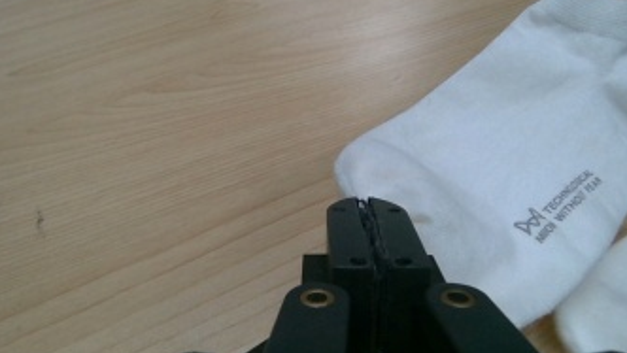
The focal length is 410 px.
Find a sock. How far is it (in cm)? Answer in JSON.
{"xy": [520, 159], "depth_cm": 13.9}
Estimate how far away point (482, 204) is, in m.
0.125
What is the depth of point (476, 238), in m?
0.114
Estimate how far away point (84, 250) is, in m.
0.174
